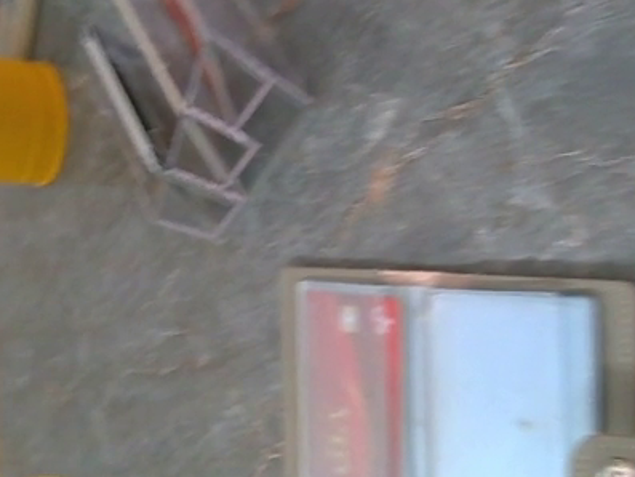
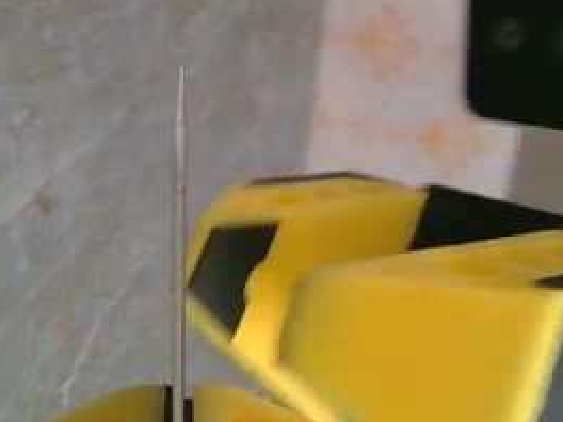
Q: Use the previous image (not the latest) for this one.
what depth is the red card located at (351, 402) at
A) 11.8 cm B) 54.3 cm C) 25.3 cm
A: C
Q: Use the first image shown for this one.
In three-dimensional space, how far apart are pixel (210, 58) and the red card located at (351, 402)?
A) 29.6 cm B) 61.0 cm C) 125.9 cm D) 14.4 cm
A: D
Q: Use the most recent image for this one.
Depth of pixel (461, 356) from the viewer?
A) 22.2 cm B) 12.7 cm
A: B
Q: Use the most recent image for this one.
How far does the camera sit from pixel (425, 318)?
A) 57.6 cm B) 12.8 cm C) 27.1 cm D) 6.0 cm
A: B
